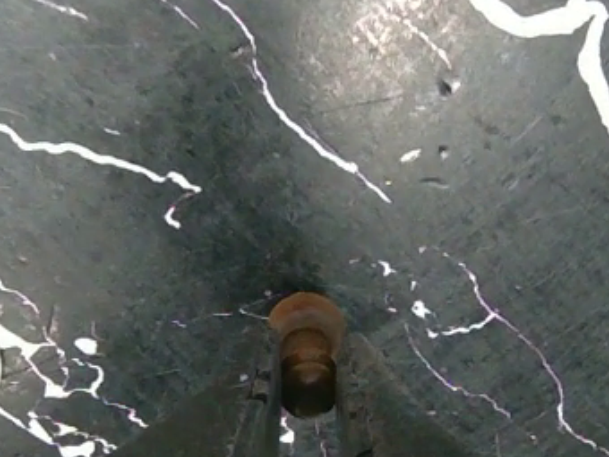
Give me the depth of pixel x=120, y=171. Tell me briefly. About 15.2cm from the camera.
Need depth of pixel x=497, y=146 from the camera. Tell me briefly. About 15.9cm.
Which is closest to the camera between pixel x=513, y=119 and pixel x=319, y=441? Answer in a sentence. I'd say pixel x=513, y=119.
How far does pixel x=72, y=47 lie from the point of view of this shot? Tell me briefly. Roughly 14.2cm from the viewpoint.
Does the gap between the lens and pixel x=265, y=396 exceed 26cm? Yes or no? No.
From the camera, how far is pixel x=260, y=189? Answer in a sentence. That's 15.7cm.
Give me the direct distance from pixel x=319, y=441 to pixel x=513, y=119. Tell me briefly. Roughly 8.7cm in a straight line.
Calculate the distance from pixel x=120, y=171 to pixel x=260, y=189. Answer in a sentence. I'd say 2.8cm.
